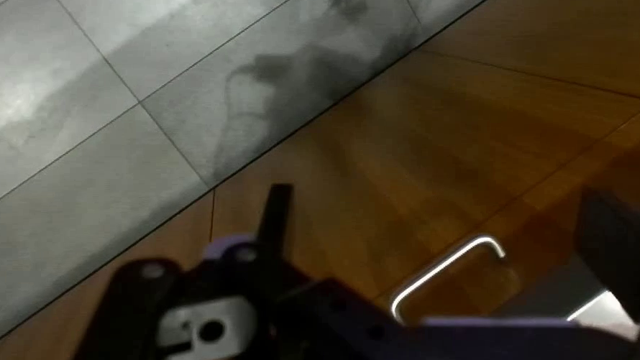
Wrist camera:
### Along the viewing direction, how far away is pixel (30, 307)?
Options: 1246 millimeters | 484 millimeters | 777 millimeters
1246 millimeters

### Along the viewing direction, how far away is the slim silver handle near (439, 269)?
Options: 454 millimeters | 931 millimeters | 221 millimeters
454 millimeters

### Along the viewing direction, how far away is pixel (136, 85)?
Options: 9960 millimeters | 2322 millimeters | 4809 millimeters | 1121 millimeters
1121 millimeters

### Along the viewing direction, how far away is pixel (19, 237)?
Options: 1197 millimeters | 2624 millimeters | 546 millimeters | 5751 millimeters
1197 millimeters

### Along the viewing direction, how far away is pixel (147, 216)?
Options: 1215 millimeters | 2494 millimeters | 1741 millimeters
1215 millimeters

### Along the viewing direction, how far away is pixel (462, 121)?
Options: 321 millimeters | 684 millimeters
684 millimeters

